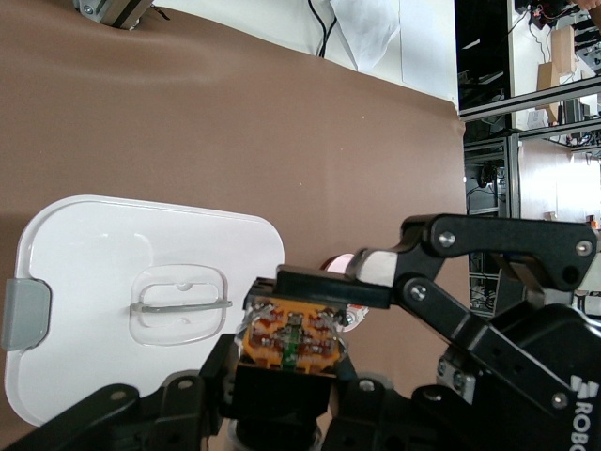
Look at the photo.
Q: Taking depth into account, what's the distance between the surface at 38,285 and the surface at 341,437 (mm)? Tell me briefly.
A: Around 366 mm, point to point.
Q: Estimate depth: the surface at 438,162. Measure in mm. Tell me briefly.
A: 1222 mm or so.
Q: How much further from the lens than the surface at 147,352 is the surface at 316,132 (mm)? Tell me briefly.
A: About 412 mm.
Q: Is the surface at 201,401 nearer the camera than the surface at 175,322, or is it the reverse? Tell me briefly.
A: The surface at 201,401, I think.
